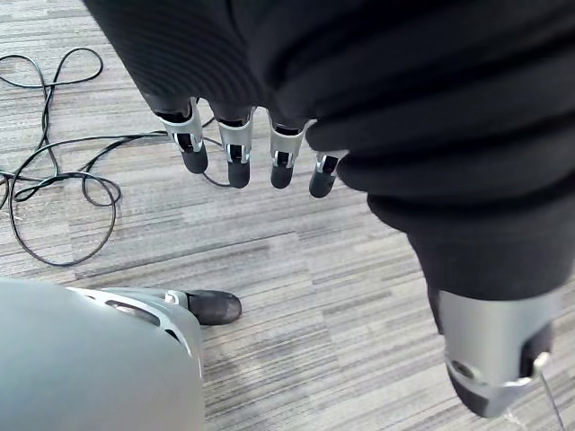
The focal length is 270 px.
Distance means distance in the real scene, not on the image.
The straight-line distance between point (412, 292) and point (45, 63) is 1.085 m.
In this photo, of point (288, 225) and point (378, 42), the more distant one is point (288, 225).
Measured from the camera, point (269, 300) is 0.590 m away.
